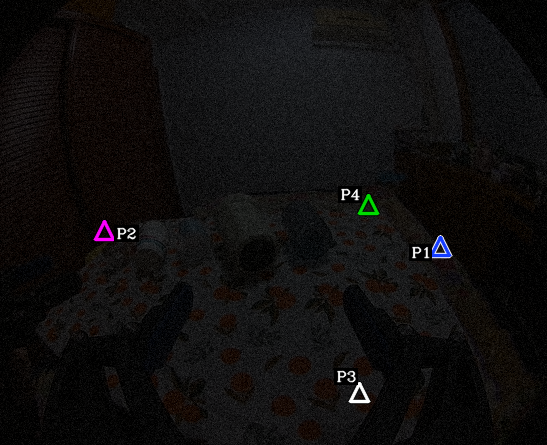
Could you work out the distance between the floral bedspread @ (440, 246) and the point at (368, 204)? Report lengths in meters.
0.565 m
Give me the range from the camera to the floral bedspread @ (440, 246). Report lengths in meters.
0.662 m
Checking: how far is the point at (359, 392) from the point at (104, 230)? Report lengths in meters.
1.073 m
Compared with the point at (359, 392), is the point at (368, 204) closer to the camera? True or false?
false
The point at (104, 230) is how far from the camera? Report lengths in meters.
0.770 m
